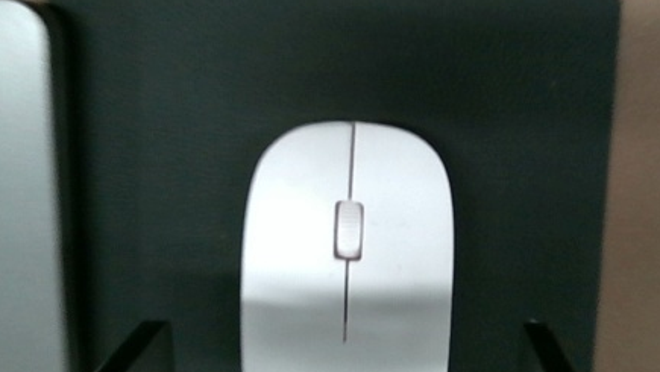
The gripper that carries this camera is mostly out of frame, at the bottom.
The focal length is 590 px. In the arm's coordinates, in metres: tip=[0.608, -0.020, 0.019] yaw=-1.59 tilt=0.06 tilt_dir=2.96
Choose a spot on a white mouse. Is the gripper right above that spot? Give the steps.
White mouse: pixel (348, 280)
Going straight down, the gripper lands at: (346, 348)
Gap right in the picture ~ 0.002 m
Gap up in the picture ~ 0.021 m
Picture right, in the arm's axes = (cos(yaw), sin(yaw)) = (cos(-1.59), sin(-1.59)) = (-0.019, -1.000)
Picture up, in the arm's axes = (-sin(yaw), cos(yaw)) = (1.000, -0.019)
Move = gap right * picture right + gap up * picture up = 0.002 * (-0.019, -1.000) + 0.021 * (1.000, -0.019) = (0.021, -0.002) m
Goal = tip + move = (0.608, -0.020) + (0.021, -0.002) = (0.629, -0.022) m
Distance to move = sqrt(0.021**2 + (-0.002)**2) = 0.021 m
Lined up (within 0.02 m)? 0.021 >= 0.02, so no
